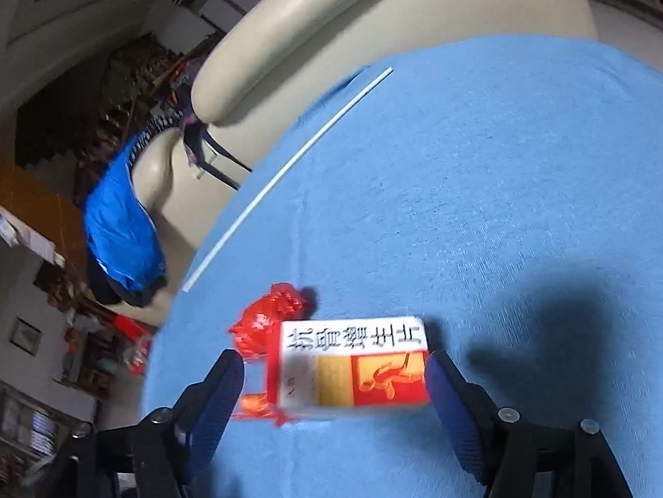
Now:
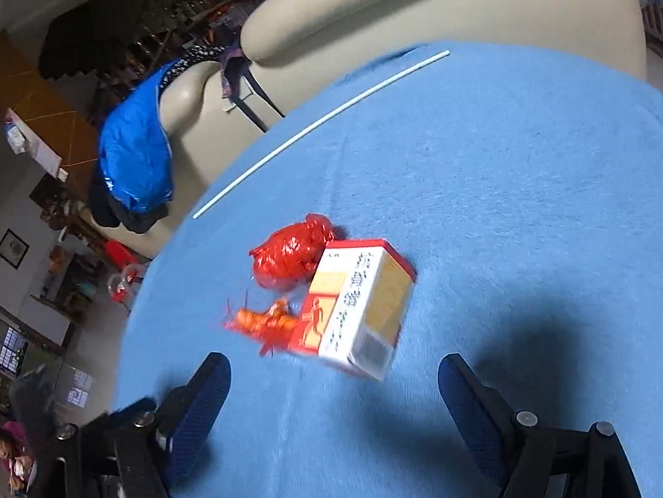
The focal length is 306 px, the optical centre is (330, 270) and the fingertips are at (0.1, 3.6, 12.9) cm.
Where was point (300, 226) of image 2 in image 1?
[266, 299]
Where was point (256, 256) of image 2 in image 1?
[235, 333]
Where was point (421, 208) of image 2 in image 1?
[382, 253]
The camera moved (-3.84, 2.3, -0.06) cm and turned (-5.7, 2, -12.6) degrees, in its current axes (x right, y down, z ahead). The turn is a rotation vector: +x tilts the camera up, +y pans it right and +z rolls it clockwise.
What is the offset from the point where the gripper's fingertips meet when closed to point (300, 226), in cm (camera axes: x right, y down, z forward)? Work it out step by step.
Match in image 1: (266, 299)
Lens distortion: small
Corrected for the turn = (266, 299) rotated by (5.7, -2, 12.6) degrees = (254, 253)
Parallax in x = 254 - 300 = -46 px
Pixels from centre = 254 - 330 = -76 px
Depth = (focal length × move right - pixels from centre × move ahead) / parallax = (306 × (-3.84) - (-76) × (-0.06)) / (-46) = (-1175.04 - 4.56) / (-46) = -1179.6 / (-46) = 25.6 cm
Right of the camera = (x - centre x) × depth / focal length = (300 - 330) × 25.6 / 306 = -2.5 cm
Down from the camera = (y - centre y) × depth / focal length = (226 - 270) × 25.6 / 306 = -3.7 cm
Offset = (right, down, depth) - fingertips = (-2.5, -3.7, 25.6) - (0.1, 3.6, 12.9) = (-2.6, -7.3, 12.7) cm
Between the fingers? no
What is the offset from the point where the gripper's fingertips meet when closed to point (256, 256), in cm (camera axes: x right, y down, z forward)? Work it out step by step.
Match in image 1: (235, 333)
Lens distortion: too large to triangulate
Depth by eye ≈ 27.4 cm
Right of the camera ≈ -6.8 cm
Down from the camera ≈ -1.3 cm
Offset = (right, down, depth) - fingertips = (-6.8, -1.3, 27.4) - (0.1, 3.6, 12.9) = (-6.9, -4.9, 14.5) cm
Between the fingers? no
